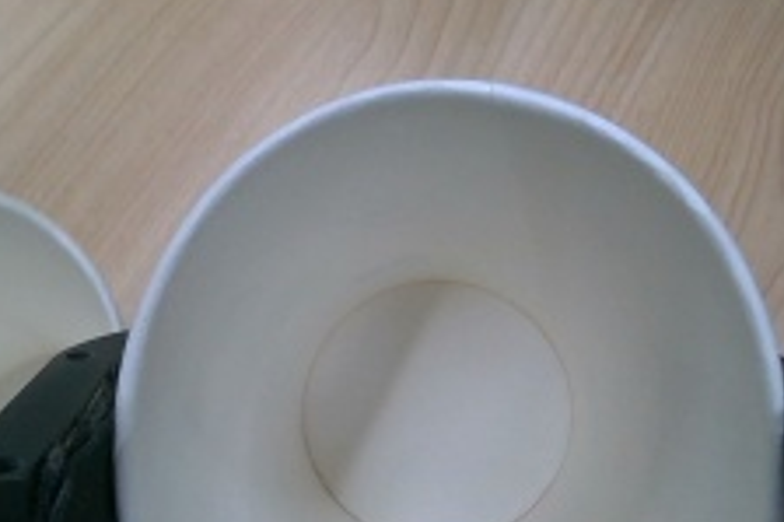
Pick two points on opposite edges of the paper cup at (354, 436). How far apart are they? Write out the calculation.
Physical size ≈ 7.2 cm
Opposite edges: (120, 436), (778, 436)
Size in the image = 778 - 120 = 658 px
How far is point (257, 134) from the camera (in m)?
0.22
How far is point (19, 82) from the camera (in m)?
0.23
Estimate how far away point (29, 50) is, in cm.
22.8
